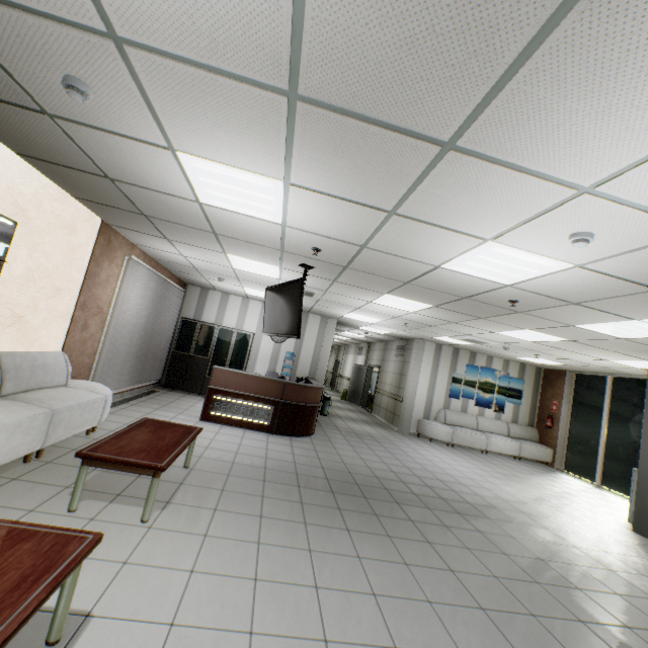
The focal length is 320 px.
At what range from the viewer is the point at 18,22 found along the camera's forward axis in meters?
1.82

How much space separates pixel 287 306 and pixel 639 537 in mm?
7309

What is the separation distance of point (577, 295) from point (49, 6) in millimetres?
5337

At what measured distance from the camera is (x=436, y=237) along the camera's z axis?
10.9ft

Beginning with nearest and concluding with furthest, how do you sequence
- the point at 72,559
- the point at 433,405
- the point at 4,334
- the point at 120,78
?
the point at 72,559
the point at 120,78
the point at 4,334
the point at 433,405

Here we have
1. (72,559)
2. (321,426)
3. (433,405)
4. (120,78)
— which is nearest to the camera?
(72,559)

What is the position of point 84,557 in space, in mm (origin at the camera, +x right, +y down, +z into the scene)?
(-1283, 1251, 1736)

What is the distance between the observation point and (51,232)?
4.32 metres

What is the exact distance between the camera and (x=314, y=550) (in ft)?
10.4

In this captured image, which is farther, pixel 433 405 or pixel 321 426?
pixel 433 405

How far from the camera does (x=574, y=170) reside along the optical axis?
202 centimetres

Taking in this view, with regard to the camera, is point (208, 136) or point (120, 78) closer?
point (120, 78)

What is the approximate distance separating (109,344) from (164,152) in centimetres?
478

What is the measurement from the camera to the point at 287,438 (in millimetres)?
7074

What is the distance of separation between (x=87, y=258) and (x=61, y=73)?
12.2 feet

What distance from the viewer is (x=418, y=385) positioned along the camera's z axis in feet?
37.0

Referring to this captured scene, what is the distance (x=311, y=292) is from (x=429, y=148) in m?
5.14

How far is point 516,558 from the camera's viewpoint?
3.90m

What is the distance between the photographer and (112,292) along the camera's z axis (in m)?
6.18

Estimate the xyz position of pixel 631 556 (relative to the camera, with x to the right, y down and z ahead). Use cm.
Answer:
(449, 339, 473)

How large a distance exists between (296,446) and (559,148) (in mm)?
6267

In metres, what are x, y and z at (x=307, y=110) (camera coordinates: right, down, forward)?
(-0.10, -1.32, 2.00)

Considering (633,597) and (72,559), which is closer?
(72,559)
